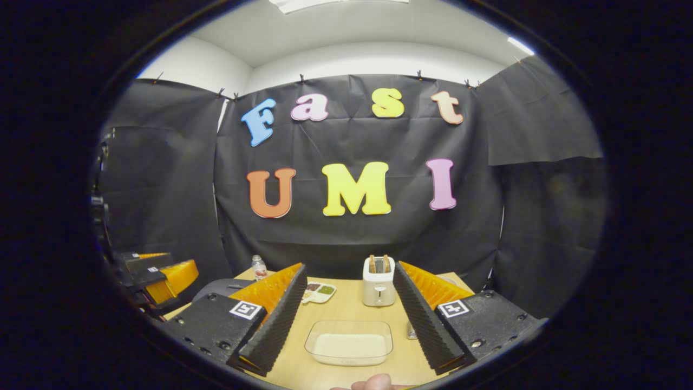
How far into the scene is the surface at (x=312, y=163), counting from the camera?
[a] 95.2 cm
[b] 23.0 cm
[c] 46.8 cm
[d] 193.7 cm
=> [a]
Distance of the surface at (x=363, y=202) relative to the surface at (x=456, y=92)?
[a] 284.2 cm
[b] 185.3 cm
[c] 435.9 cm
[d] 120.8 cm
=> [d]
Of the surface at (x=456, y=92) and the surface at (x=331, y=296), which one is farther from the camera?
[a] the surface at (x=331, y=296)
[b] the surface at (x=456, y=92)
=> [b]
The surface at (x=210, y=151) — depth?
[a] 21.1 cm
[b] 148.3 cm
[c] 77.4 cm
[d] 40.4 cm
=> [c]
Compute the depth of the surface at (x=363, y=202) in camera coordinates.
[a] 350.3 cm
[b] 181.5 cm
[c] 94.1 cm
[d] 48.8 cm
=> [c]
